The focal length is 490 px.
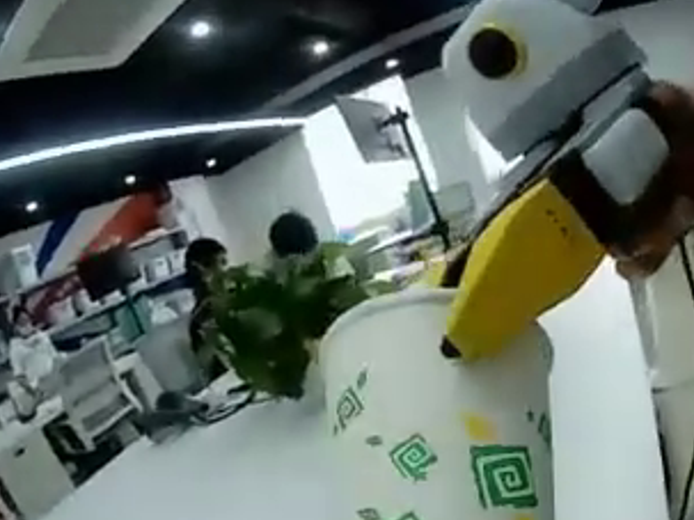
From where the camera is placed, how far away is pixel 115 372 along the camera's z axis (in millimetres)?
2860

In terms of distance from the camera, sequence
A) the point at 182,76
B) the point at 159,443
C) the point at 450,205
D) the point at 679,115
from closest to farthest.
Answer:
the point at 679,115 → the point at 159,443 → the point at 182,76 → the point at 450,205

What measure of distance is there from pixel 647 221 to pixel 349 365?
14.3cm

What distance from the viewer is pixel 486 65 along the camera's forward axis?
0.194 metres

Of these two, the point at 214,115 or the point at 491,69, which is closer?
the point at 491,69

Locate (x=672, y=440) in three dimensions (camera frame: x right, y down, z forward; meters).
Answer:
(1.165, 0.633, 1.373)

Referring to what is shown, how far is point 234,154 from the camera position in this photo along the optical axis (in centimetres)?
704.9

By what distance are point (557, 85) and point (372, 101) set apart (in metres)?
2.308

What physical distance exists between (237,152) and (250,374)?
21.601 ft

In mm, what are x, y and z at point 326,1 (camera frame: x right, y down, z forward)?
(-281, -2341, 3957)

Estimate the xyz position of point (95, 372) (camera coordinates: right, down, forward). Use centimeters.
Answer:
(-163.9, 63.6, 275.0)

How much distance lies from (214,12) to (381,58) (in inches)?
101.85

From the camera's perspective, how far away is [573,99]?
178mm

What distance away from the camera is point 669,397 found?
64.19 inches

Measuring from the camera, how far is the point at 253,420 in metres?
0.969

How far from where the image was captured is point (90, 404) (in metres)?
2.639

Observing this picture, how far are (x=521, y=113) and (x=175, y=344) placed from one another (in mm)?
2197

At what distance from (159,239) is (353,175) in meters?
2.763

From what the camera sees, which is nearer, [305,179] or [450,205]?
[450,205]

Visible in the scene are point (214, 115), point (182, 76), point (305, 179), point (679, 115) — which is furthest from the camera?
point (305, 179)

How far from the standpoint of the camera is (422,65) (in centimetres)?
568.2

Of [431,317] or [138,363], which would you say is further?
[138,363]

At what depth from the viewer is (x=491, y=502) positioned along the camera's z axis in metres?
0.083
